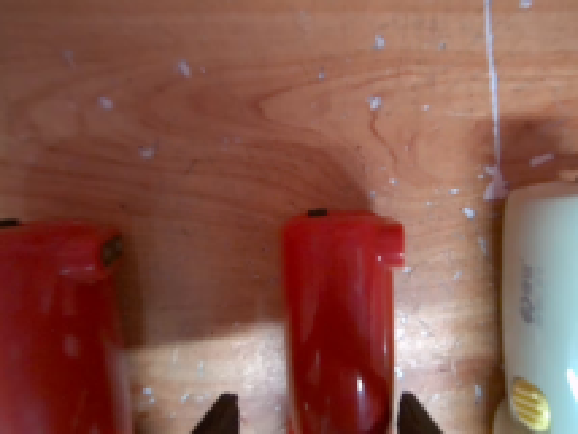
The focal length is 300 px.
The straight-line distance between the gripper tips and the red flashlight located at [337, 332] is 2.9 cm.
